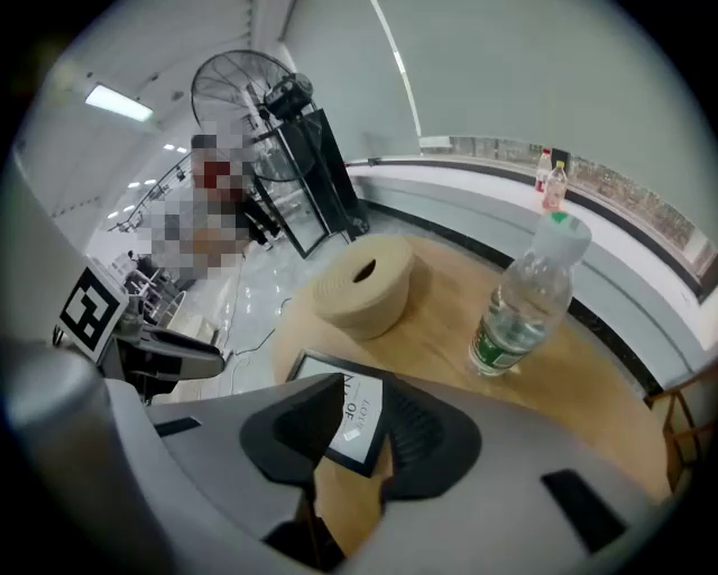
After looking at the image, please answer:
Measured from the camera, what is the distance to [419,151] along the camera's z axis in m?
1.176

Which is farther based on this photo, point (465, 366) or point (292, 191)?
point (292, 191)

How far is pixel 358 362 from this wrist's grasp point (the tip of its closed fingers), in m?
0.212

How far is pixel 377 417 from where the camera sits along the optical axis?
0.218 metres

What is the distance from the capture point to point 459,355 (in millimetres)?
247

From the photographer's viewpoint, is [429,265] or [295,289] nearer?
[429,265]

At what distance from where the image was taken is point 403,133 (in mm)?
1141

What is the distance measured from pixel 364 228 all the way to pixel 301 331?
4.750 ft

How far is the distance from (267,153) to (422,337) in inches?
65.41

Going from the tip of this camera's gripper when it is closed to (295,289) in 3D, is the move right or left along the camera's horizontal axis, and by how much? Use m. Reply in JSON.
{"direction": "left", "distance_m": 0.593}

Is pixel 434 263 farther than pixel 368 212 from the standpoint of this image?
No

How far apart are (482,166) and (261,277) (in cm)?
238.8

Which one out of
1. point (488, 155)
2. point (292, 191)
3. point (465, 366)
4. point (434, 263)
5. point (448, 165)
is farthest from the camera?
point (292, 191)

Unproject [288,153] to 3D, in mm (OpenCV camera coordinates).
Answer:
(-592, -1099, 1117)

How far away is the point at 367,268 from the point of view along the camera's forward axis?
0.316m

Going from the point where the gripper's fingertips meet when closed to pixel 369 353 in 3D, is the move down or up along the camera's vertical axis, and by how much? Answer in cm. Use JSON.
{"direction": "down", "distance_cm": 6.9}

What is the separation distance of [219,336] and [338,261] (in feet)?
6.641

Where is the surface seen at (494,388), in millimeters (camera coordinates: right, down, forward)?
(198, 150, 195)

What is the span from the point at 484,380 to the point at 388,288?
208 millimetres

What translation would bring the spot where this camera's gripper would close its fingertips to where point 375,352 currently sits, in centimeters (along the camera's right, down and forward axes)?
(3.3, 6.6, 19.9)

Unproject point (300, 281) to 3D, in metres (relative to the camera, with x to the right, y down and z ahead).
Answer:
(-0.574, -0.063, 1.542)

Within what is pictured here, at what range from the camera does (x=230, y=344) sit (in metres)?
1.388

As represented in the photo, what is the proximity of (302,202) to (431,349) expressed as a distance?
1751mm

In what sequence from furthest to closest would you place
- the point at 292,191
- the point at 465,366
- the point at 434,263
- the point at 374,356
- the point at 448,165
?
the point at 292,191, the point at 448,165, the point at 434,263, the point at 374,356, the point at 465,366

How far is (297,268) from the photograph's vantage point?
5.561 feet

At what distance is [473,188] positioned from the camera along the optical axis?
2.608 feet

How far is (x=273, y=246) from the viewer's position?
7.787 feet
